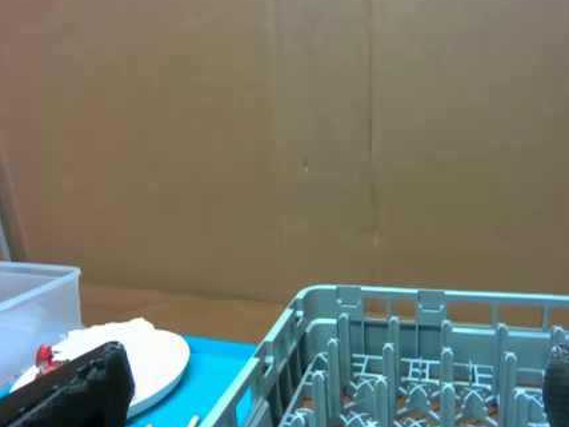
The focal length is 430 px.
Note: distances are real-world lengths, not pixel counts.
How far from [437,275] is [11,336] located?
21.50 inches

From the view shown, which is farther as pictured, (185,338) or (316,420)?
(185,338)

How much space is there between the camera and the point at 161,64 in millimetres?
719

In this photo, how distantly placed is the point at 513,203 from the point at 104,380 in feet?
1.849

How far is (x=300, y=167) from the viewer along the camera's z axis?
2.146 ft

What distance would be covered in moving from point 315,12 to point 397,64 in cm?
13.7

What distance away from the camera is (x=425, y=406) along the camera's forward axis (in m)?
0.406

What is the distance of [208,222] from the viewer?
752 millimetres

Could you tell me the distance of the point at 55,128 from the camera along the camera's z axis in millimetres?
861

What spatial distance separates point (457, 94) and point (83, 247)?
750mm

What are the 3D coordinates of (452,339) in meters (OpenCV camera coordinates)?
(0.187, 0.140, 0.464)

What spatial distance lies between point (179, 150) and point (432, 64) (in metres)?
0.426

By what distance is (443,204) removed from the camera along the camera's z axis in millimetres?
578

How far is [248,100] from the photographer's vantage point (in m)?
0.666

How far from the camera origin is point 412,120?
1.868ft

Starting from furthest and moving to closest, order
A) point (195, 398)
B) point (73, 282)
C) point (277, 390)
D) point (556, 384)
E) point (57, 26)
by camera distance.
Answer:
1. point (57, 26)
2. point (73, 282)
3. point (195, 398)
4. point (277, 390)
5. point (556, 384)

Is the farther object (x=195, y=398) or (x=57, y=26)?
(x=57, y=26)

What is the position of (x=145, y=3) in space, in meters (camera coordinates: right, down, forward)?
(-0.216, -0.332, 0.706)

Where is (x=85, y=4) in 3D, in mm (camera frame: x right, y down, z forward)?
(-328, -349, 757)

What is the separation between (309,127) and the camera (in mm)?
633

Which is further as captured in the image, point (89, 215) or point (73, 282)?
point (89, 215)

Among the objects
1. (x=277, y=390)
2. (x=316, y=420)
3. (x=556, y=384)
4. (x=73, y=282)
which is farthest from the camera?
(x=73, y=282)

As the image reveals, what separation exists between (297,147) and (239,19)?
0.674ft
